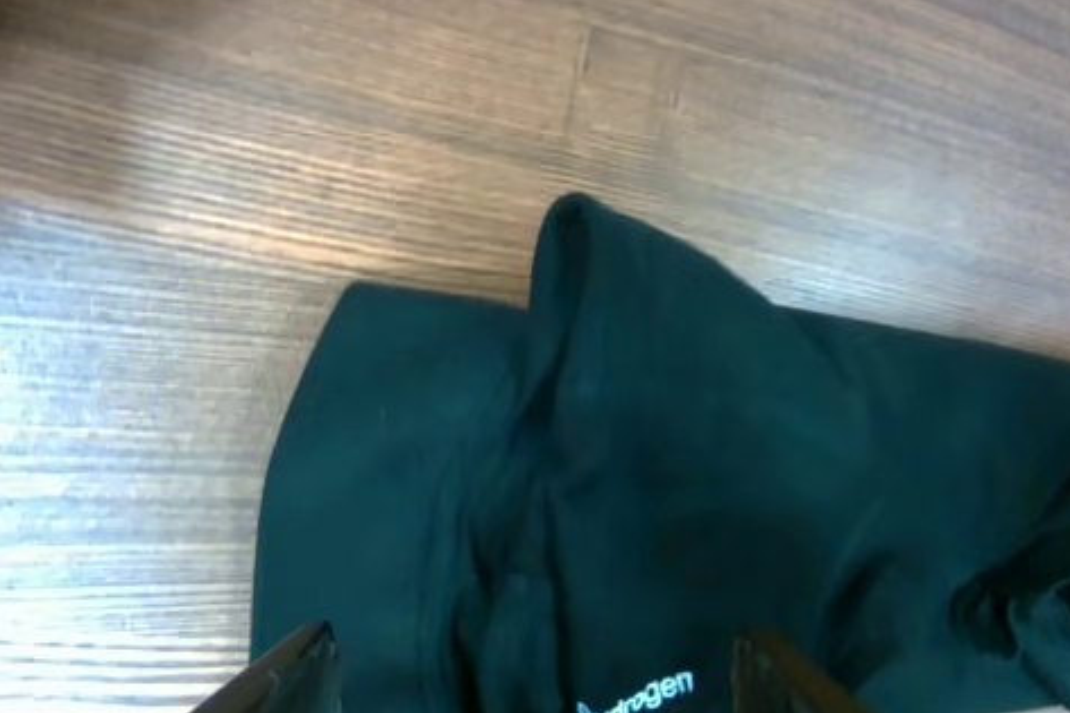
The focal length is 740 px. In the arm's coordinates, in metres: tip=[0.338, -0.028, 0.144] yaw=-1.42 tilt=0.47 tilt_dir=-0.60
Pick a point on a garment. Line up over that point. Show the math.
Garment: pixel (634, 471)
Where the gripper would land: (387, 450)
Offset right in the picture: about 0.084 m
Offset up in the picture: about -0.012 m
Picture right, in the arm's axes = (cos(yaw), sin(yaw)) = (cos(-1.42), sin(-1.42)) = (0.150, -0.989)
Picture up, in the arm's axes = (-sin(yaw), cos(yaw)) = (0.989, 0.150)
Move = offset right * picture right + offset up * picture up = 0.084 * (0.150, -0.989) + (-0.012) * (0.989, 0.150) = (0.001, -0.085) m
Goal = tip + move = (0.338, -0.028) + (0.001, -0.085) = (0.339, -0.113) m
Distance to move = sqrt(0.001^2 + (-0.085)^2) = 0.085 m
Lined up already (within 0.02 m)? 0.085 >= 0.02, so no
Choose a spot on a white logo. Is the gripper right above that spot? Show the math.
White logo: pixel (663, 689)
Where the gripper would land: (387, 450)
Offset right in the picture: about 0.097 m
Offset up in the picture: about -0.094 m
Picture right, in the arm's axes = (cos(yaw), sin(yaw)) = (cos(-1.42), sin(-1.42)) = (0.150, -0.989)
Picture up, in the arm's axes = (-sin(yaw), cos(yaw)) = (0.989, 0.150)
Move = offset right * picture right + offset up * picture up = 0.097 * (0.150, -0.989) + (-0.094) * (0.989, 0.150) = (-0.078, -0.110) m
Goal = tip + move = (0.338, -0.028) + (-0.078, -0.110) = (0.260, -0.138) m
Distance to move = sqrt((-0.078)^2 + (-0.110)^2) = 0.135 m
Lined up (within 0.02 m)? 0.135 >= 0.02, so no
